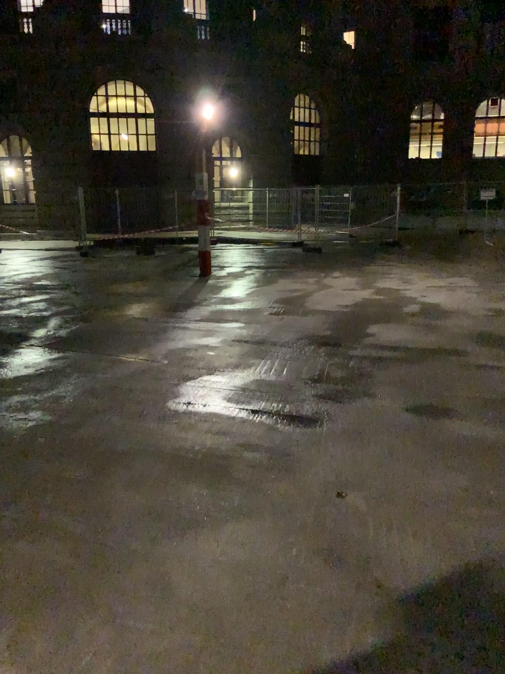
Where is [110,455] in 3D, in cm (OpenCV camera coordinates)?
(-76, 68, 304)

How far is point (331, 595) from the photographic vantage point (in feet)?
6.37

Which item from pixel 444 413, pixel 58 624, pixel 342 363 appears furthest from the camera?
pixel 342 363

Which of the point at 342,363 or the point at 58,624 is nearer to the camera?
the point at 58,624

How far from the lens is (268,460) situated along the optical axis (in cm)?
300

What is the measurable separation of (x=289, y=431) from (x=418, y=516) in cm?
110

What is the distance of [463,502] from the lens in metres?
2.54

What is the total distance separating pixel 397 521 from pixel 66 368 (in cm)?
318

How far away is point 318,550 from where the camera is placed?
7.20 ft

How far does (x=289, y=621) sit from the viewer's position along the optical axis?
1827 millimetres

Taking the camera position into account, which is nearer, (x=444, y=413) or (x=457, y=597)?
(x=457, y=597)

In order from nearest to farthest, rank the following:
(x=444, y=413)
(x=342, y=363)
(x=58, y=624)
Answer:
1. (x=58, y=624)
2. (x=444, y=413)
3. (x=342, y=363)

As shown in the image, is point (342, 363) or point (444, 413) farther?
point (342, 363)

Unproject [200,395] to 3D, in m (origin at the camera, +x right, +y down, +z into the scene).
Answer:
(-0.37, 0.47, 4.06)

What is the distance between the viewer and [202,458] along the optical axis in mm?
3025

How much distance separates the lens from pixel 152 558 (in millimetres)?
2148

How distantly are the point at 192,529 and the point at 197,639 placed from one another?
0.61 meters

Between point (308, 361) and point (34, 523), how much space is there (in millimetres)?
2983

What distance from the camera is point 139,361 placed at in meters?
4.92

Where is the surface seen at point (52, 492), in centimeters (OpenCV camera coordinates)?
(-94, 77, 264)

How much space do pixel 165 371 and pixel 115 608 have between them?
9.26 feet

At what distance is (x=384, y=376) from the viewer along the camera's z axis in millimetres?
4504

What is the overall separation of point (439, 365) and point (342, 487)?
7.80 ft
